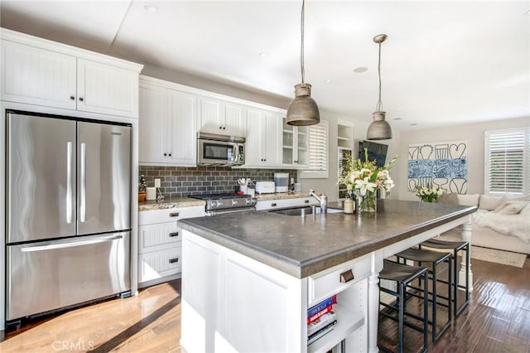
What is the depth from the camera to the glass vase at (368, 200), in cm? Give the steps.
Edge pixels: (368, 191), (368, 212)
Actual size across the line of sight ≈ 18.3 cm
Apparent size = 212 − 191 = 21 px
Focal length ≈ 270 px
Distance from the camera = focal length × actual size ÷ apparent size = 270 × 18.3 ÷ 21 = 235.3 cm
